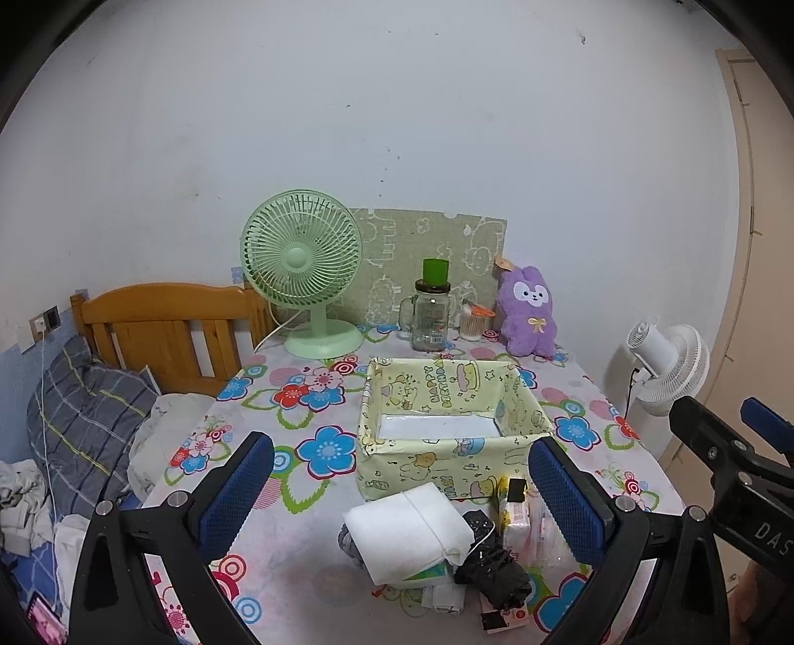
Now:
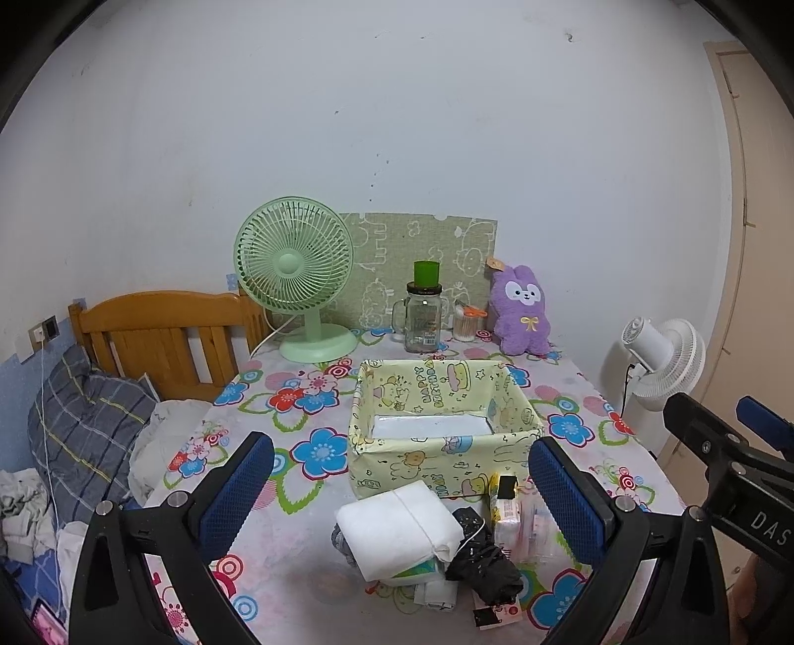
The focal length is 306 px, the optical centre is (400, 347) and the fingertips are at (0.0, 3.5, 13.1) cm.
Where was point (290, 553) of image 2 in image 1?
[295, 553]
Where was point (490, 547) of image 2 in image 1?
[499, 550]
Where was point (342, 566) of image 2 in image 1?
[347, 568]
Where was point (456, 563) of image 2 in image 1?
[465, 567]
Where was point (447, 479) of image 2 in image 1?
[457, 480]
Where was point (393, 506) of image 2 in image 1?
[404, 508]
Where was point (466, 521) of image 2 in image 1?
[477, 524]
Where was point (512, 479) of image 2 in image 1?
[522, 482]
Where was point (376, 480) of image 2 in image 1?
[385, 481]
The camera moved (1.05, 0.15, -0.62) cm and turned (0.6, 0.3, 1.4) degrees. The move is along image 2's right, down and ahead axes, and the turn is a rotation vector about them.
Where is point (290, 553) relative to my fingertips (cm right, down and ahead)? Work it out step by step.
In image 1: (295, 553)
Lens distortion: too large to triangulate
Estimated depth ~ 23.9 cm
Right of the camera ~ -10.9 cm
Down from the camera ~ 20.5 cm
Offset = (right, down, depth) - fingertips = (-10.9, 20.5, 23.9) - (0.0, 3.5, 13.1) = (-10.9, 17.0, 10.8) cm
Between the fingers? no
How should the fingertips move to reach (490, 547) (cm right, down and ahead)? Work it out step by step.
In image 1: (499, 550)
Lens distortion: too large to triangulate
Estimated depth ~ 21.9 cm
Right of the camera ~ 7.9 cm
Down from the camera ~ 17.7 cm
Offset = (right, down, depth) - fingertips = (7.9, 17.7, 21.9) - (0.0, 3.5, 13.1) = (7.9, 14.2, 8.8) cm
Between the fingers? no
